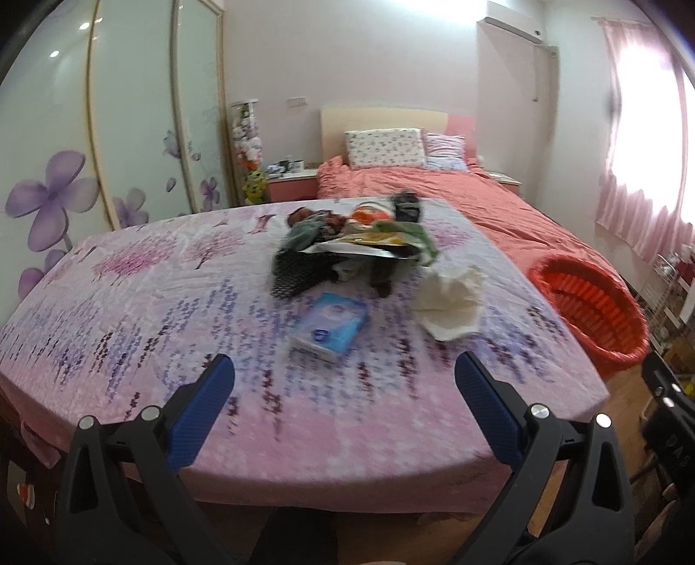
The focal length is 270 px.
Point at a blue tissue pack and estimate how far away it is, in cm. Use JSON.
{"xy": [329, 325], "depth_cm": 24.2}
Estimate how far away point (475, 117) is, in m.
2.030
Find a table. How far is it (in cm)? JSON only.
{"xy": [130, 304], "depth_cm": 29.6}
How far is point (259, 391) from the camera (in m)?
0.206
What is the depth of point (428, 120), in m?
2.002
